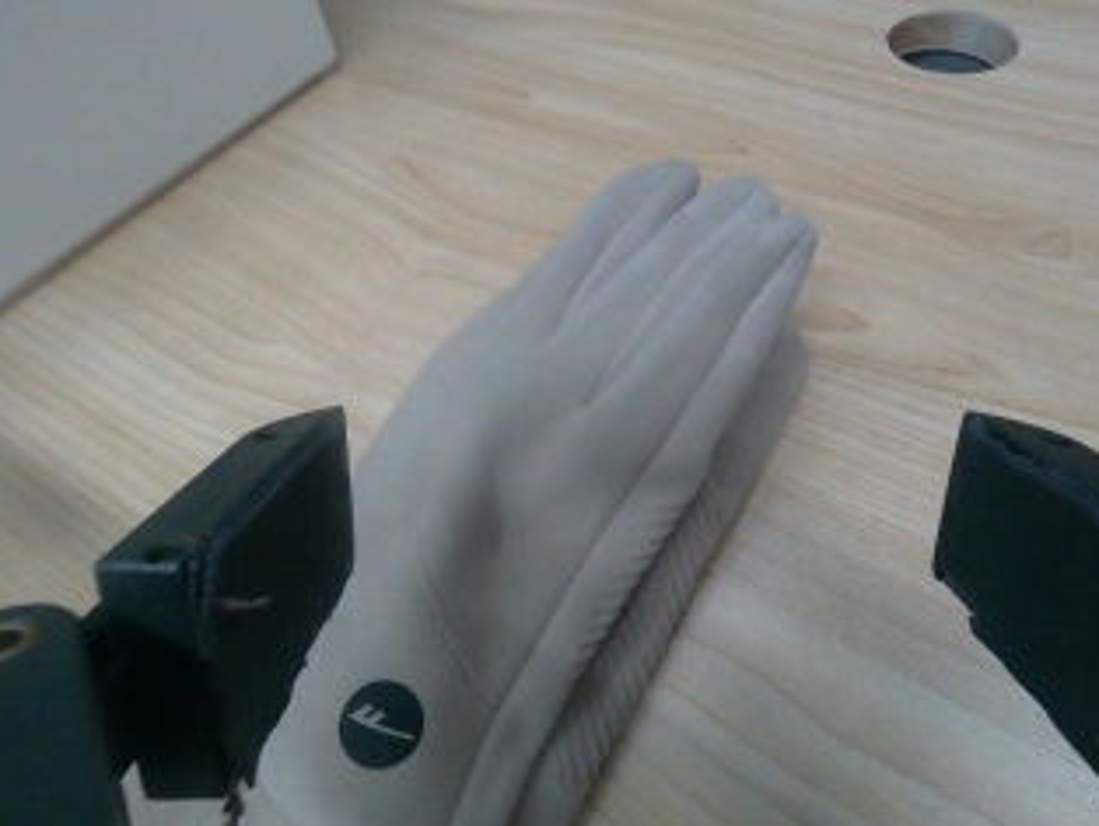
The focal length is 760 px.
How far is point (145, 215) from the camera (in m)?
0.298
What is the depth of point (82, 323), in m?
0.264
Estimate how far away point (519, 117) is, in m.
0.311
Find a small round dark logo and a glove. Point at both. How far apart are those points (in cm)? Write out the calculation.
Small round dark logo: pixel (379, 722), depth ≈ 14.0 cm
Glove: pixel (582, 474), depth ≈ 17.5 cm
Gap across the image ≈ 5.8 cm
Depth gap = 17.5 − 14.0 = 3.5 cm
Straight-line distance = √(gap across the image² + depth gap²) = √(5.8² + 3.5²) = 6.8 cm
